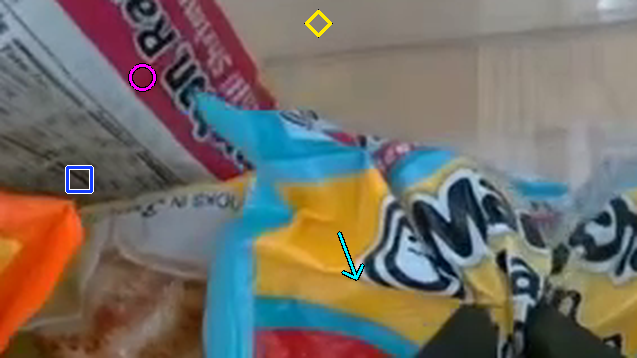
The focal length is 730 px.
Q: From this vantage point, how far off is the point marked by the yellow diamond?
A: 9.5 in.
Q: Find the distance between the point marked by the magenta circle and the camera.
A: 5.8 in.
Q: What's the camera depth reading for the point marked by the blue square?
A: 6.3 in.
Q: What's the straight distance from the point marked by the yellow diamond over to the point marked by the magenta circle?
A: 4.1 in.
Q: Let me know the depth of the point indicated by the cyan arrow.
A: 4.5 in.
